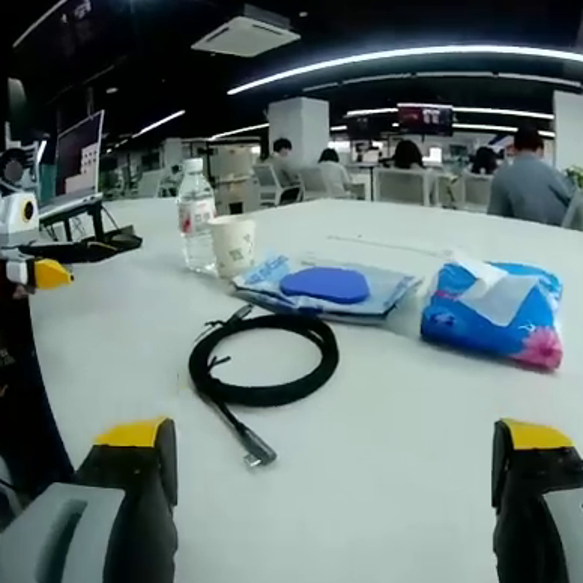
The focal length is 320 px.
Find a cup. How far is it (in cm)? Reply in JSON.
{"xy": [233, 232], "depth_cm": 42.0}
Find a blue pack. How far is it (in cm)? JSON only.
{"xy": [495, 308], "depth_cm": 24.1}
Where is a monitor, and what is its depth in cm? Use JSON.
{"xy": [80, 143], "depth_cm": 67.3}
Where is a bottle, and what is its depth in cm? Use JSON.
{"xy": [197, 202], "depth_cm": 44.7}
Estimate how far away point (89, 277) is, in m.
0.497
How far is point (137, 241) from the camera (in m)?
0.692
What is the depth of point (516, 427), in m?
0.086
